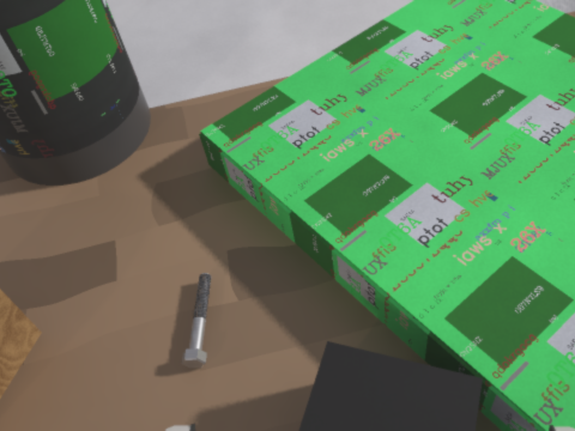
* **more distant: the spot at (567, 238) or the spot at (361, 376):** spot at (567, 238)
* **distance camera to the book seen at (500, 204) (centimeters):** 18
* **the bolt seen at (198, 326) depth beyond the spot at (333, 408) (centimeters):** 4
* **camera-to-spot at (194, 419) distance (centimeters):** 17
* **true distance the spot at (361, 376) to the bolt seen at (198, 326) (centimeters):** 6
